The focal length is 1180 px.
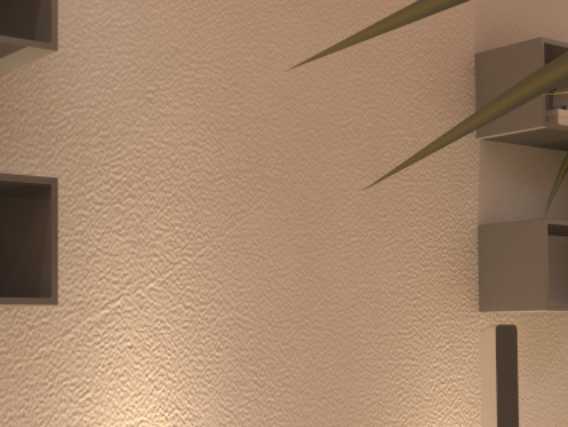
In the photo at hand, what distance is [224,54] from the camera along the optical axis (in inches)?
121

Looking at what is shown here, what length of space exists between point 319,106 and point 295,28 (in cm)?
22

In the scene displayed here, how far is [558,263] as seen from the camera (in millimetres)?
3844

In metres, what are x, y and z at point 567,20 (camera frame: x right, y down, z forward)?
(0.93, -0.63, 3.97)

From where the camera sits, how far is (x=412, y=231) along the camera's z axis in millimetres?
3441

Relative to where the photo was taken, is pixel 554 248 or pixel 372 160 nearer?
pixel 372 160

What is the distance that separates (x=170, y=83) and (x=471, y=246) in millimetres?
1145

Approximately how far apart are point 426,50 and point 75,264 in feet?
4.43

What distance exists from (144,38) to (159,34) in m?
0.04

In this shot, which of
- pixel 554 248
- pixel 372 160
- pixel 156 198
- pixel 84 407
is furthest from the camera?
pixel 554 248

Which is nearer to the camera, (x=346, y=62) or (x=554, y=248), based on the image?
(x=346, y=62)

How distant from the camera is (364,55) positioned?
3377 mm

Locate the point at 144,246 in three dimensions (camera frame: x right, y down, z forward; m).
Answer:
(-0.34, 0.08, 2.86)

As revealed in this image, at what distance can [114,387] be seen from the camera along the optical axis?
2769mm

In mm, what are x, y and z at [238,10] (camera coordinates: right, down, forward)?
(-120, -526, 3103)

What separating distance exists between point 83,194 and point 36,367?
0.42 meters

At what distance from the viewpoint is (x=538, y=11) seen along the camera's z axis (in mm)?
3879

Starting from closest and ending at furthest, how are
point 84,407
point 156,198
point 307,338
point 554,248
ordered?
1. point 84,407
2. point 156,198
3. point 307,338
4. point 554,248

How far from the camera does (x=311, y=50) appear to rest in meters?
3.25

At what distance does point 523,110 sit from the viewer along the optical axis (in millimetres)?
3509

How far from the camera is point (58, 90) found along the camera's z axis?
2.75m

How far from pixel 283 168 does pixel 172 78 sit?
403 millimetres

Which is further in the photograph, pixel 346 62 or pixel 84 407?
pixel 346 62
